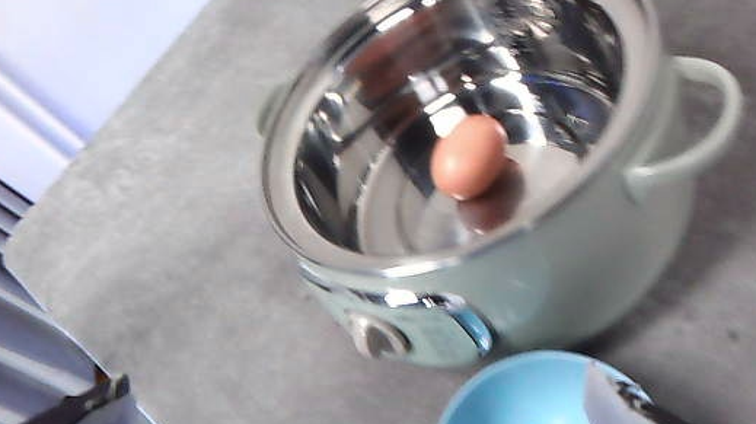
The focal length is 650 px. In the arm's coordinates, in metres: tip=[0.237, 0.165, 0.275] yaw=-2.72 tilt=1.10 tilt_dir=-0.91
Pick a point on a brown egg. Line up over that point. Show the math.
Brown egg: at (471, 155)
Spot straight below the gripper: below the image
Gap right in the image ≈ -0.007 m
Gap up in the image ≈ 0.244 m
Image right, in the arm's axes = (cos(yaw), sin(yaw)) = (cos(-2.72), sin(-2.72)) = (-0.912, -0.409)
Image up, in the arm's axes = (-sin(yaw), cos(yaw)) = (0.409, -0.912)
Move = gap right × image right + gap up × image up = -0.007 × (-0.912, -0.409) + 0.244 × (0.409, -0.912) = (0.106, -0.220) m
New position = tip + move = (0.237, 0.165) + (0.106, -0.220) = (0.343, -0.055) m
Distance to move = √(0.106² + (-0.220)²) = 0.244 m
Lined up before moving (within 0.02 m)? 0.244 ≥ 0.02, so no
